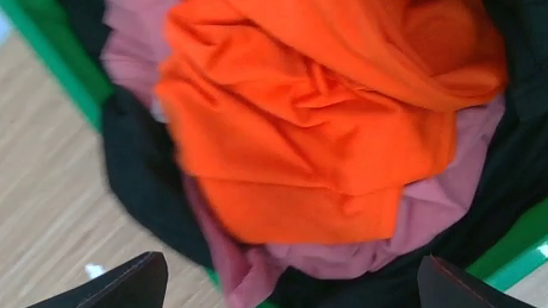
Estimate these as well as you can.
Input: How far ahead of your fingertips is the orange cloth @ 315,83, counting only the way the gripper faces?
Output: About 0.129 m along the axis.
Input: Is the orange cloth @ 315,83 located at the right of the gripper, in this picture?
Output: yes
